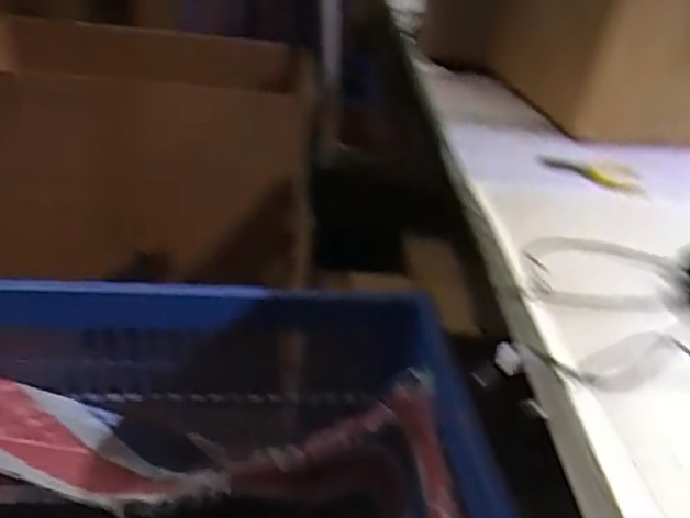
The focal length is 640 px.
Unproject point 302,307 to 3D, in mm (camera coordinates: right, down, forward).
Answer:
(-60, 69, 904)

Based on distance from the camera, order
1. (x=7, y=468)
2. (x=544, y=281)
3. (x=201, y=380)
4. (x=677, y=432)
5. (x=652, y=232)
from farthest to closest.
1. (x=201, y=380)
2. (x=7, y=468)
3. (x=652, y=232)
4. (x=544, y=281)
5. (x=677, y=432)

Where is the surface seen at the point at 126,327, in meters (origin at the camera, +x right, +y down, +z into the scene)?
(-0.309, 0.097, 0.900)

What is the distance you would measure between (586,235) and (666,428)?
0.796 feet

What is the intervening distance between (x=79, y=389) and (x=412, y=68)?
88.2 cm

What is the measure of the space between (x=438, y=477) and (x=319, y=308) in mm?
280

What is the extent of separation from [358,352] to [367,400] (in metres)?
0.125

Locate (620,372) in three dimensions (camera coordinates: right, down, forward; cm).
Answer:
(18.0, 7.5, 41.7)

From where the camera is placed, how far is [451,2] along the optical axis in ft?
3.600

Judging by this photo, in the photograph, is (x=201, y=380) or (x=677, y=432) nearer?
(x=677, y=432)

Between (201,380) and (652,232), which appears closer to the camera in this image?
(652,232)

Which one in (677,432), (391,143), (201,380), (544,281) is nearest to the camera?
(677,432)

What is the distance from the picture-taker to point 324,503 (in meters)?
1.068

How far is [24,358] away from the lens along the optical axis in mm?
891

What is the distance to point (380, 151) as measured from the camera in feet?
5.042

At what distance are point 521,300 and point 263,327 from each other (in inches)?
19.34

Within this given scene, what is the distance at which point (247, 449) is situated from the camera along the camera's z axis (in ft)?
3.491

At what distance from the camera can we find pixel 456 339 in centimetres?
101.6

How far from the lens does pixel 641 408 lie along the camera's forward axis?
1.350ft

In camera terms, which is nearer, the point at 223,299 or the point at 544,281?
the point at 544,281

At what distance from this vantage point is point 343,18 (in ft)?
5.102

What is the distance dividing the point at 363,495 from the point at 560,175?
625mm

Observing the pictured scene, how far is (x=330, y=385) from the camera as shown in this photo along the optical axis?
38.50 inches
